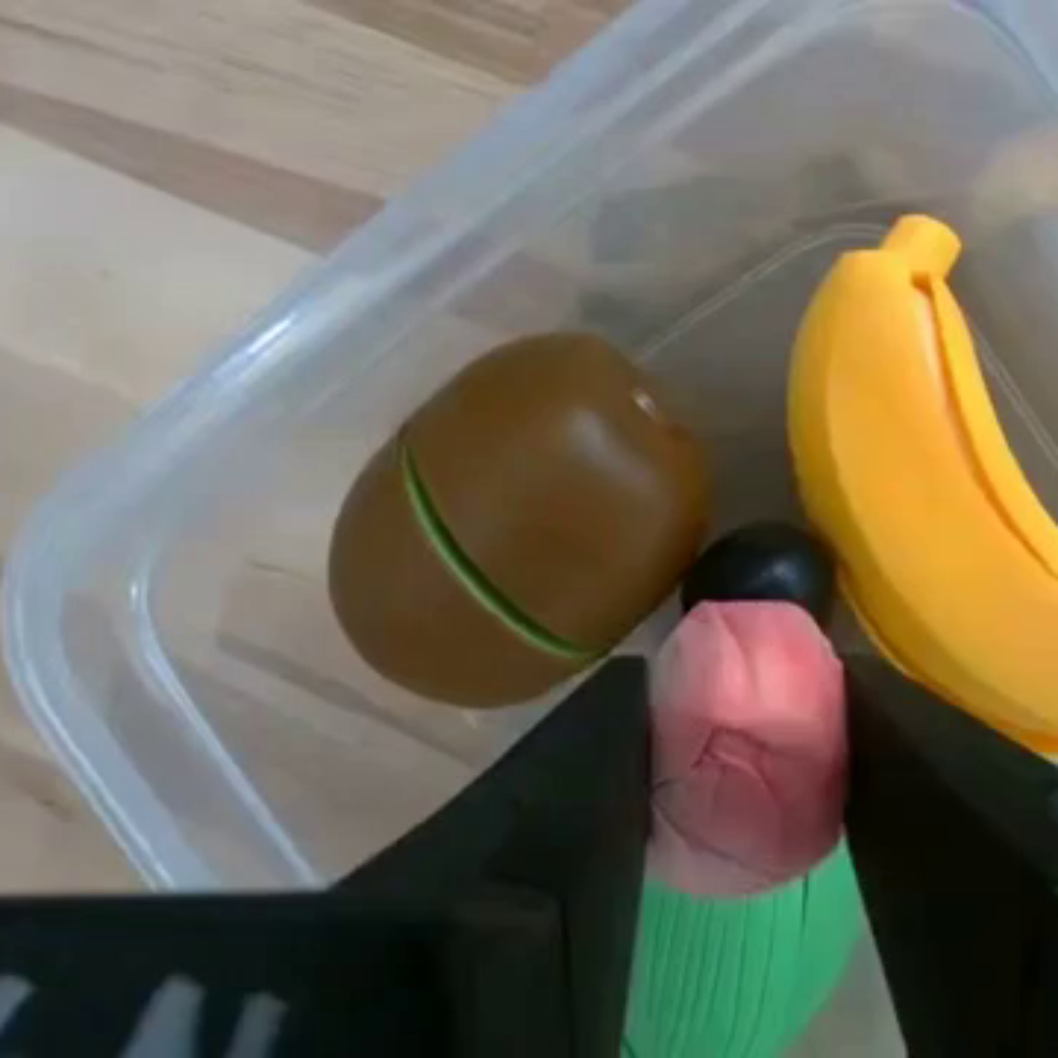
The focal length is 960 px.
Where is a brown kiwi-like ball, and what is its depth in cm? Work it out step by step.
Location: (515, 542)
Endpoints: (370, 659), (654, 401)
Size in pixels = √((654 - 370)² + (659 - 401)²) = 384 px
Actual size ≈ 6.3 cm
Distance = focal length × actual size / size in pixels = 960 × 6.3 / 384 = 15.8 cm
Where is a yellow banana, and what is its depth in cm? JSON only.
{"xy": [991, 612], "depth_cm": 14.8}
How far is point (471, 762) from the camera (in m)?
0.212
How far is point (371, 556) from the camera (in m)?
0.150
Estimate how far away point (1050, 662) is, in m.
0.149
